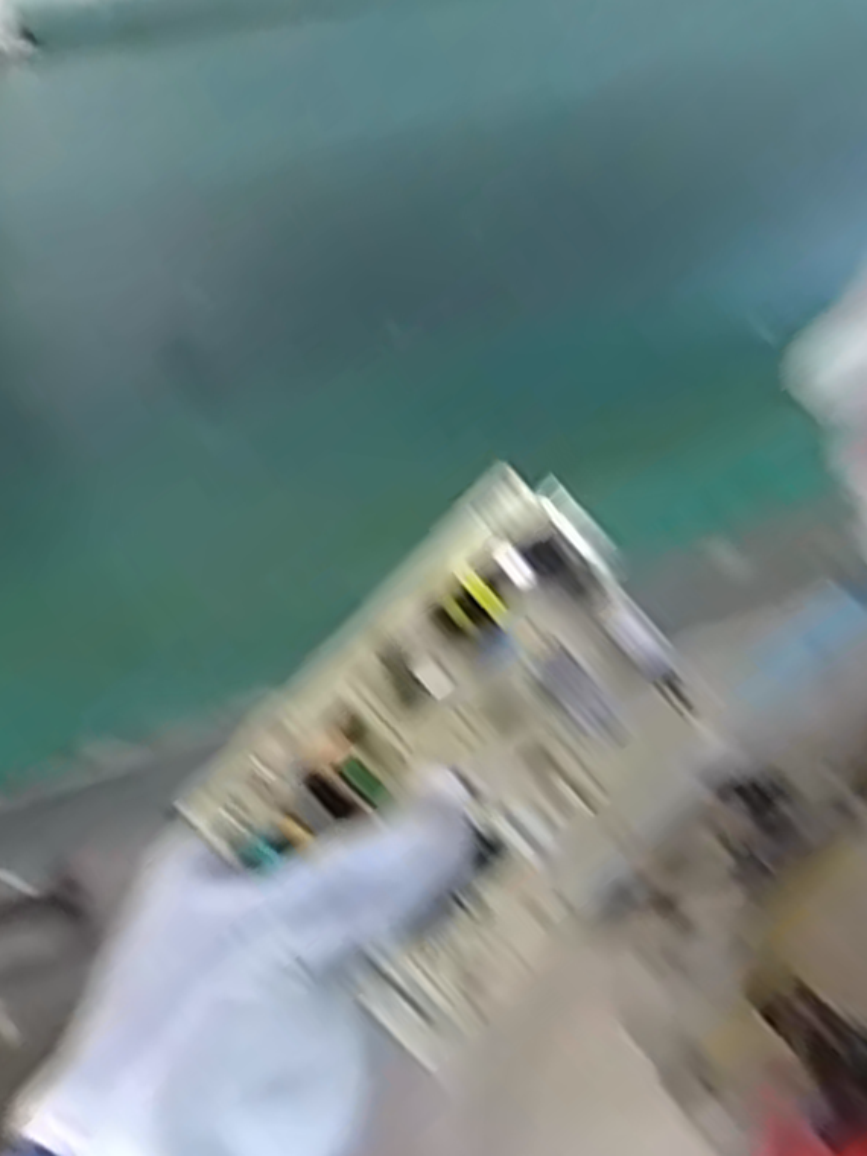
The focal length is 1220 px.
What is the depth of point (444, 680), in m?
0.320
